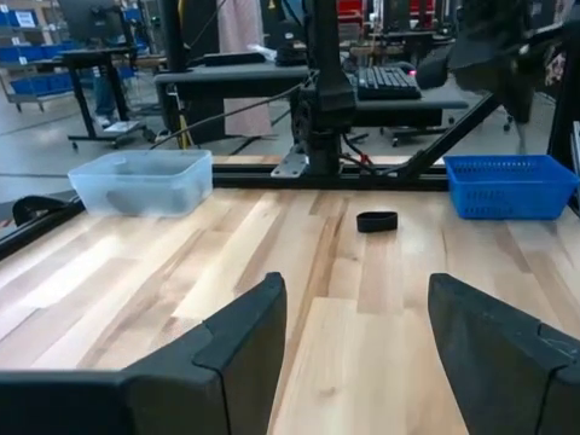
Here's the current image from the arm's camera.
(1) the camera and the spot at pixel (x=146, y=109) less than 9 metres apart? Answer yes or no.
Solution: yes
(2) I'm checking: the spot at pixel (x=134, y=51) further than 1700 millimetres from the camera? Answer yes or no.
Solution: yes
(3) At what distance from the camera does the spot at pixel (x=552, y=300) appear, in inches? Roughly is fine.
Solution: approx. 14 inches
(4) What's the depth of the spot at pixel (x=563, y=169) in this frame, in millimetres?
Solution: approx. 481 millimetres
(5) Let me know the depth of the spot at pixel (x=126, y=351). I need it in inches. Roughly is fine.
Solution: approx. 14 inches
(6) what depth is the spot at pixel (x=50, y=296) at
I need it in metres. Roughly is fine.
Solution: approx. 0.43 metres
